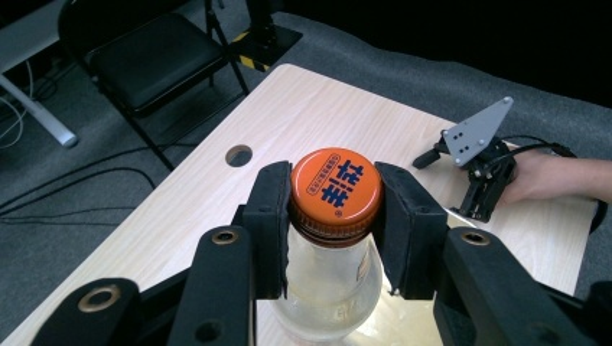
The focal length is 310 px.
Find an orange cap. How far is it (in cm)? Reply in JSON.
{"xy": [337, 185], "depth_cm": 9.2}
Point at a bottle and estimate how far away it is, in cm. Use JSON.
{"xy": [334, 270], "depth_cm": 11.3}
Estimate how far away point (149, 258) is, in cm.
47.5
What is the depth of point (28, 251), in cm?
123.7
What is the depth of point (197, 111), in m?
1.55
